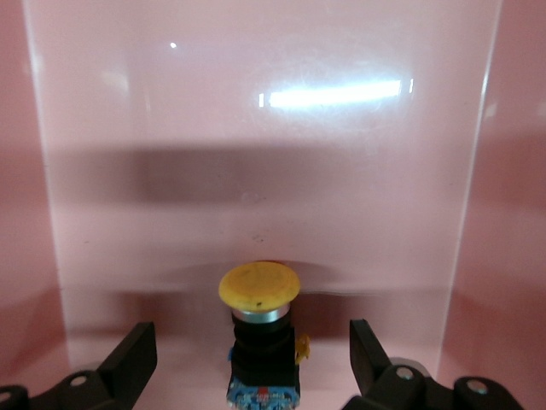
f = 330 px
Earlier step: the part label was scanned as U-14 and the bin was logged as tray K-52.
[request] how far to the button at (260, 333) from the fingertips
Reply in plain English.
[reply] Measured from the fingertips, the button at (260, 333) is 0.011m away.
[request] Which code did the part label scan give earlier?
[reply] The part label was scanned as U-14.
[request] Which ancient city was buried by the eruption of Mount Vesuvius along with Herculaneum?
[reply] Pompeii
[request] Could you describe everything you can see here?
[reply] A yellow mushroom-shaped push button with a metal collar and a black body sits in a glossy pinkish bin, with a blue part at its lower end. Two black gripper fingers reach in from the bottom left and bottom right. A bright light reflects off the shiny surface near the top.
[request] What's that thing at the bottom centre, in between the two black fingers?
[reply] A yellow mushroom-head push button
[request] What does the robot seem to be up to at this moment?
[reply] Picking up a push button from a bin
